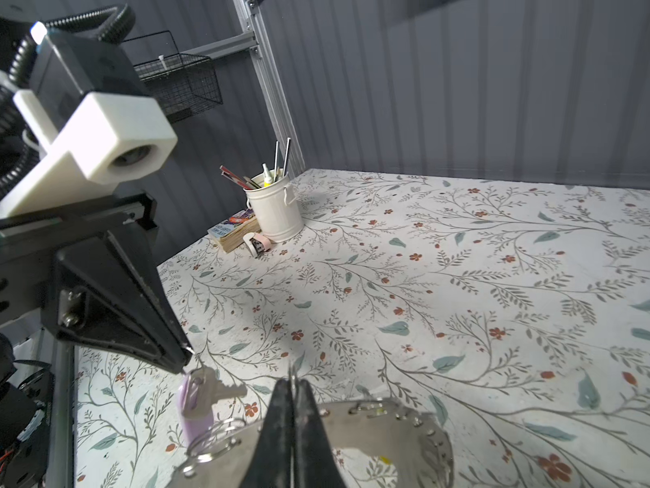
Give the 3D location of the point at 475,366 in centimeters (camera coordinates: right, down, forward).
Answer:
(13.8, 10.7, 27.6)

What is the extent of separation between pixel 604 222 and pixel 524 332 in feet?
0.667

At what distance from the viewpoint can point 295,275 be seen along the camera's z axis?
0.457 meters

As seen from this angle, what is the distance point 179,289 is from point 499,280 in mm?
526

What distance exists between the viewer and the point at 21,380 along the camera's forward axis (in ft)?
1.329

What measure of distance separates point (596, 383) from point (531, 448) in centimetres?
7.8

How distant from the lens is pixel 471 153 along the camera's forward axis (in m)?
0.560

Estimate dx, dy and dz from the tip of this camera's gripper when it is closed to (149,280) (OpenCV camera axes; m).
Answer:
(-0.086, -0.029, 0.049)

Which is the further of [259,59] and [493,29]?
[259,59]

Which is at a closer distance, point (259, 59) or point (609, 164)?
point (609, 164)

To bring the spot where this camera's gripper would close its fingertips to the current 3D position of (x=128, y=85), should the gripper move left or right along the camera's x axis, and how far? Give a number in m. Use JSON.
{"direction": "left", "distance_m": 0.068}

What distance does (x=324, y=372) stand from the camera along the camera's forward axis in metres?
0.306

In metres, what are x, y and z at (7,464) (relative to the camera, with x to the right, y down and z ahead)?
(-0.380, 0.248, 0.289)

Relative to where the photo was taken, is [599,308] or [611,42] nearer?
[599,308]

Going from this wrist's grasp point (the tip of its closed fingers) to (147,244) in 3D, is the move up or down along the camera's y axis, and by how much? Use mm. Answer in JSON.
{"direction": "up", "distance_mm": 48}

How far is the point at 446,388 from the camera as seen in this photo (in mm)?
267

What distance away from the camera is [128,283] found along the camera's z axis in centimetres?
13.5

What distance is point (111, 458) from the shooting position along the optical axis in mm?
279

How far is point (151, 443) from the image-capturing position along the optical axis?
28.4 cm

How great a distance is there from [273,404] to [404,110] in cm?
63.2

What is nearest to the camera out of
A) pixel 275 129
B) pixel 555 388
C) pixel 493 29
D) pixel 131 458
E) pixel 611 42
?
pixel 555 388

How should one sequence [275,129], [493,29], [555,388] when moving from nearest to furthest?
[555,388] < [493,29] < [275,129]

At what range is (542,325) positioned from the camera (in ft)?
0.962

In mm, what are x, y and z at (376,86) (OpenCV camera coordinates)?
(108, -324, 610)

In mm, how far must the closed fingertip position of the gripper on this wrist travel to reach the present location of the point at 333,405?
18

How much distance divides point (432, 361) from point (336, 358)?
3.85 inches

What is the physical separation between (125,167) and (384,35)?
0.592 meters
